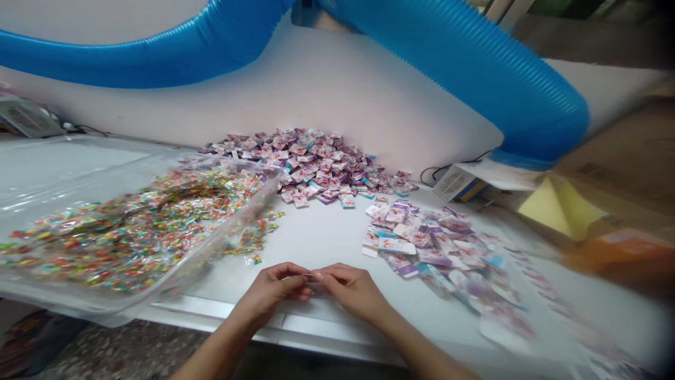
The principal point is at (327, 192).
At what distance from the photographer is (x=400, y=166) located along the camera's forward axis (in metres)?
0.796

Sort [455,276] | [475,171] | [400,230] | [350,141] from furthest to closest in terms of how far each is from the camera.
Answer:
[350,141], [475,171], [400,230], [455,276]

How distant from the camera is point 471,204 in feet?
2.271

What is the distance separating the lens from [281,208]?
52.5 cm

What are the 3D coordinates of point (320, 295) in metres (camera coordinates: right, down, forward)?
(-0.013, 0.249, 0.306)

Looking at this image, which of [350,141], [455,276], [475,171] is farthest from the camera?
[350,141]

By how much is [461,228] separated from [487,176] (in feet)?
0.823

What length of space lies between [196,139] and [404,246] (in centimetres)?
106.2

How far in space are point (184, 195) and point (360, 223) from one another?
0.500m

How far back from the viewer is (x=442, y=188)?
0.729 meters

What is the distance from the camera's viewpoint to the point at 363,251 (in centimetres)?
42.1

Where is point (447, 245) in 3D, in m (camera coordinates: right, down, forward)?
(0.289, 0.170, 0.404)

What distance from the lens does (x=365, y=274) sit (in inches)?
10.80

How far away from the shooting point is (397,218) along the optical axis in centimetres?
45.6

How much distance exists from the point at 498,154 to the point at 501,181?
0.111m

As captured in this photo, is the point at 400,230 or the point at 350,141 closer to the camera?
the point at 400,230

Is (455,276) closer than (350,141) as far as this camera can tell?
Yes

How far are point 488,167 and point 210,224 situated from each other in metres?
0.856

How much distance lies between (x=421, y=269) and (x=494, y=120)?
22.58 inches

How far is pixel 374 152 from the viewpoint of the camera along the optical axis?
758 mm

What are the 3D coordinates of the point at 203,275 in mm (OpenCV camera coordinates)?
(-241, 212, 323)

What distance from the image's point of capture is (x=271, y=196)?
536 mm
